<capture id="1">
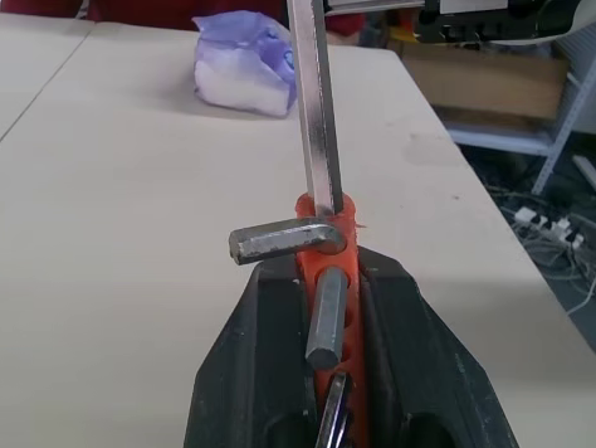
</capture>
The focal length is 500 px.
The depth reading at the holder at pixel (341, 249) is 7.8 centimetres.
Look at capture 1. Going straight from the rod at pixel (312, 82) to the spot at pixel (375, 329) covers 3.8 centimetres.
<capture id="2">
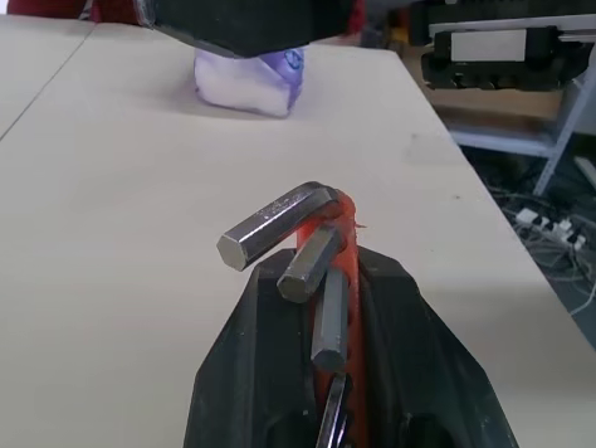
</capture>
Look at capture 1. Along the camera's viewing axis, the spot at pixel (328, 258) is 7.8 centimetres out.
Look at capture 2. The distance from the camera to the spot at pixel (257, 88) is 44.8 centimetres.
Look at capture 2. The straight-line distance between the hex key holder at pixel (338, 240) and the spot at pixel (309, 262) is 1.0 centimetres.
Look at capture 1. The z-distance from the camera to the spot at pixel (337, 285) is 7.4 centimetres.
